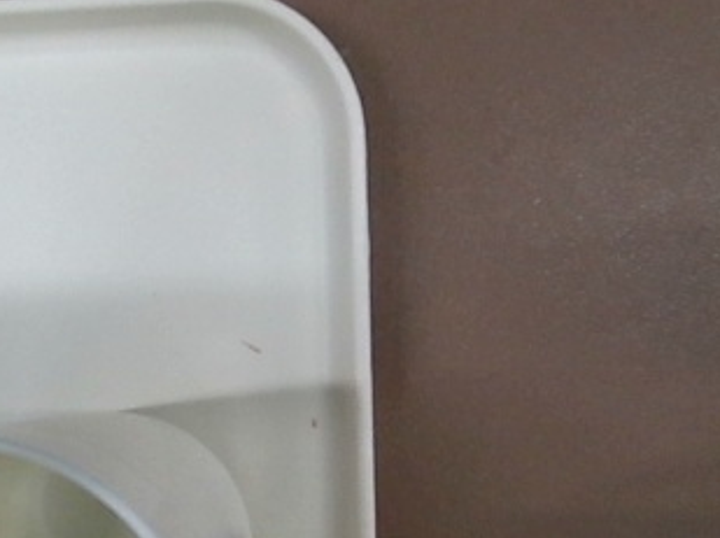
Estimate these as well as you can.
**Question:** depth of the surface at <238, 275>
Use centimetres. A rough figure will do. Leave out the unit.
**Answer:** 20

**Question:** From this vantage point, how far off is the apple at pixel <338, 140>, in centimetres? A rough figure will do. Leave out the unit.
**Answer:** Not in frame.

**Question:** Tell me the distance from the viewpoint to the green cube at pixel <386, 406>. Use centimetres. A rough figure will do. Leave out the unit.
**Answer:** Not in this picture.

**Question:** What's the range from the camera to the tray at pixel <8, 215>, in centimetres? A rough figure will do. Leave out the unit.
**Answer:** 20

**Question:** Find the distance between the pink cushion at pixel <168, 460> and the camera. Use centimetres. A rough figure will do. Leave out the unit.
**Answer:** Not in view.

